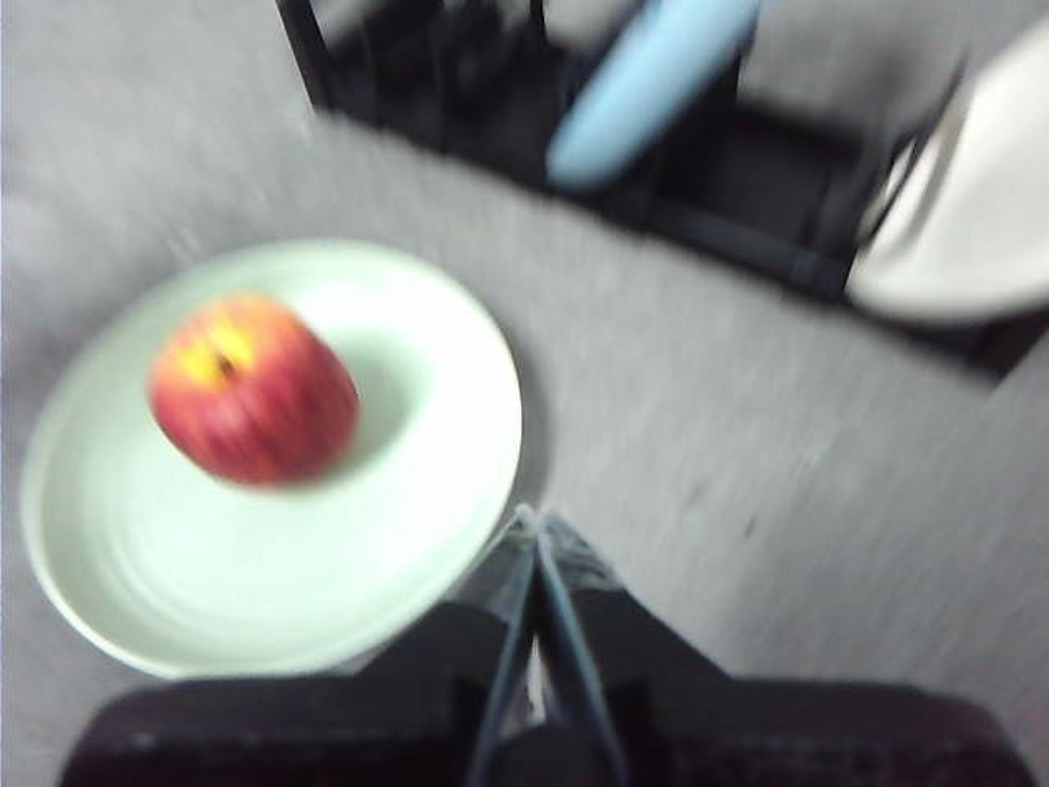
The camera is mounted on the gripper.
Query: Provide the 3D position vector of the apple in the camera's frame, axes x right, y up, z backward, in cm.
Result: (-9.8, -0.2, -25.7)
